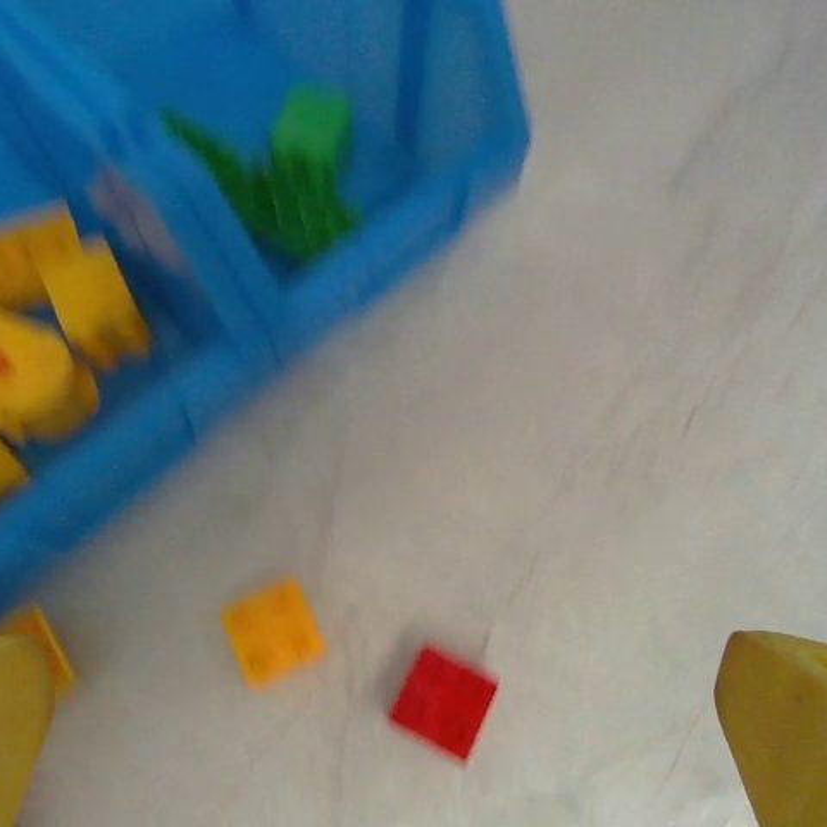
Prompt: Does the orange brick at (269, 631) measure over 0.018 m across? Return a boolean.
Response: true

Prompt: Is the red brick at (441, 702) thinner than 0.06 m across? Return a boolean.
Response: true

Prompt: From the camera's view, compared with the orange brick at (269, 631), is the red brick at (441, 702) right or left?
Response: right

